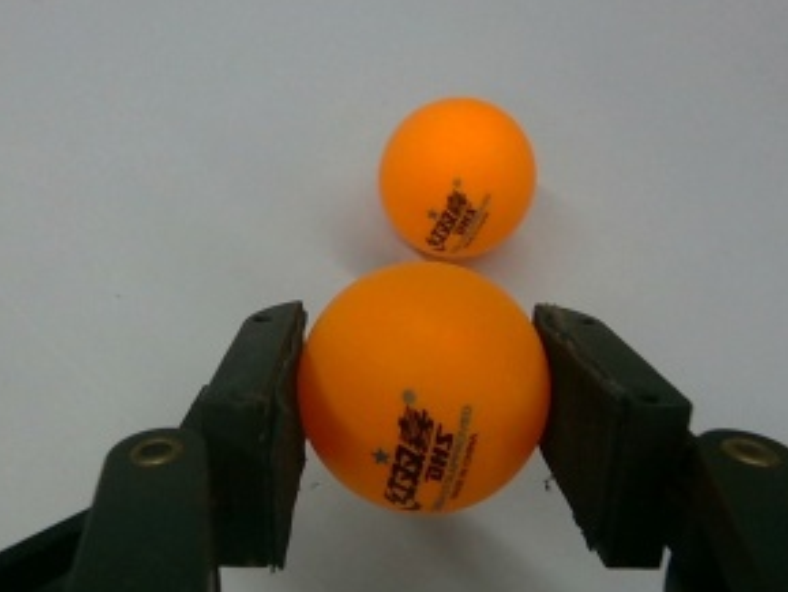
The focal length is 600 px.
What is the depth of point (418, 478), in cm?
6.9
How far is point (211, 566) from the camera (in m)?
0.052
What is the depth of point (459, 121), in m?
0.138
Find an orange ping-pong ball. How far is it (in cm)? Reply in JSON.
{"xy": [421, 388], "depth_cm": 6.6}
